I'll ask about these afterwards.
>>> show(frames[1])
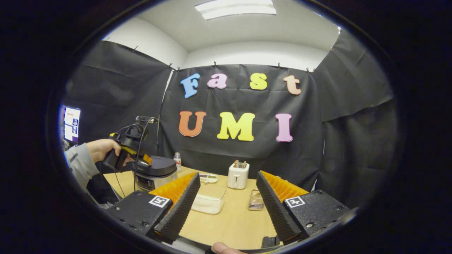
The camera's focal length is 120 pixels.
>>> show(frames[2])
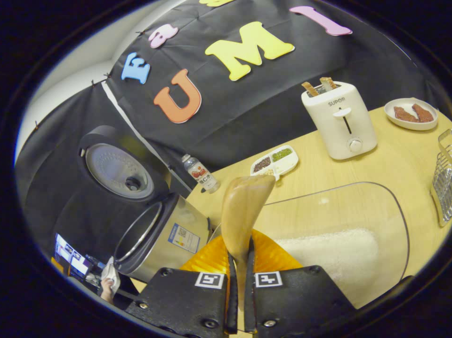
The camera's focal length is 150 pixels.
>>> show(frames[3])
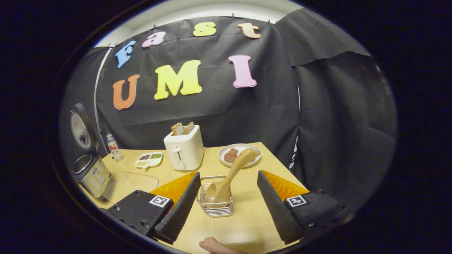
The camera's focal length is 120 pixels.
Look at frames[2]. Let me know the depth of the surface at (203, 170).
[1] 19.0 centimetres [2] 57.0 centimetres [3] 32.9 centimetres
2
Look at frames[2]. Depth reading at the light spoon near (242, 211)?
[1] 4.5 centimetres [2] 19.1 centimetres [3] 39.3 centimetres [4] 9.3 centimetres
4
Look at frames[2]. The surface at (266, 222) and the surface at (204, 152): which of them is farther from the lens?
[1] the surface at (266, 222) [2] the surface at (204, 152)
2
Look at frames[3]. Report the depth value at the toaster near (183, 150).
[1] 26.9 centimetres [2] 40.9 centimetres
2
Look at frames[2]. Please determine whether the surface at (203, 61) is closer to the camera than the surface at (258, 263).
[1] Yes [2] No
2
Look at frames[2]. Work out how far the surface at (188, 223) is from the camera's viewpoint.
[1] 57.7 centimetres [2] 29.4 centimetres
2
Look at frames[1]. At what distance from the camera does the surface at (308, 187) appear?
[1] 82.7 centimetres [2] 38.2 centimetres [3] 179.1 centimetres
1
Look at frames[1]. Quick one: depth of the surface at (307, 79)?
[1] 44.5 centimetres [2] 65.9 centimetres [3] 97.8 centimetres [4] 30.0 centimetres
3
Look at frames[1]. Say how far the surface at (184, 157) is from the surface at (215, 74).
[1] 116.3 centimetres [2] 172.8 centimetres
1
